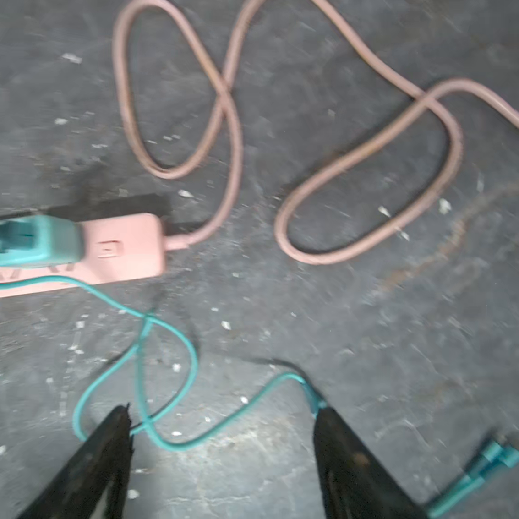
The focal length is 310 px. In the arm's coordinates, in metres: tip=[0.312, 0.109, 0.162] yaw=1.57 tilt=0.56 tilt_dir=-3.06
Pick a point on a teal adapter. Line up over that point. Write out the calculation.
Teal adapter: at (33, 245)
Spot straight below the gripper: (238, 333)
Offset right in the image ~ -0.118 m
Offset up in the image ~ 0.057 m
Image right, in the arm's axes = (cos(yaw), sin(yaw)) = (cos(1.57), sin(1.57)) = (0.001, 1.000)
Image up, in the arm's axes = (-sin(yaw), cos(yaw)) = (-1.000, 0.001)
Move = offset right * image right + offset up * image up = -0.118 * (0.001, 1.000) + 0.057 * (-1.000, 0.001) = (-0.057, -0.118) m
Goal = tip + move = (0.312, 0.109) + (-0.057, -0.118) = (0.255, -0.009) m
Length of the move = sqrt((-0.057)**2 + (-0.118)**2) = 0.131 m
Already lined up (within 0.02 m)? 0.131 >= 0.02, so no
